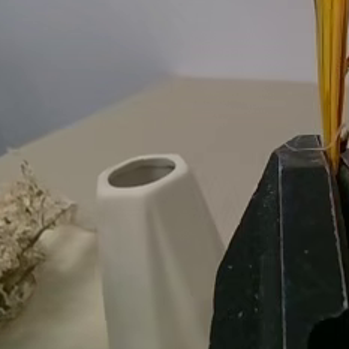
Q: What's the camera depth reading for point [93, 14]? Report lengths in meters. Tell me briefly.
A: The range from the camera to point [93, 14] is 0.949 m.
Q: Which lies at a shorter distance from the camera: point [346, 160] or point [114, 320]? Tell me briefly.
A: Depth-wise, of point [346, 160] and point [114, 320], the nearer is point [346, 160].
Q: Which has more distance from the camera: point [152, 231] or point [63, 210]? Tell me briefly.
A: Of point [63, 210] and point [152, 231], the more remote from the camera is point [63, 210].
